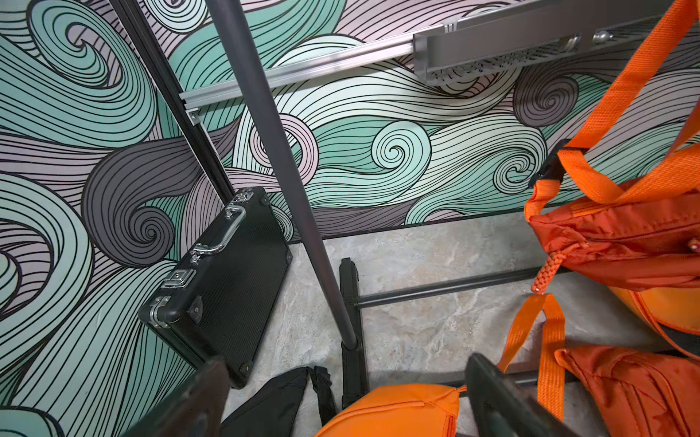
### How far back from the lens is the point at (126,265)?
394 millimetres

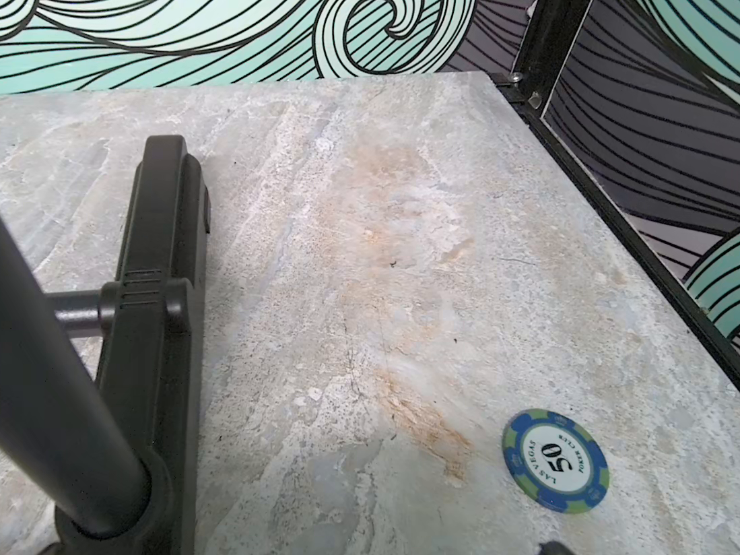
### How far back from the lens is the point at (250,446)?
174 millimetres

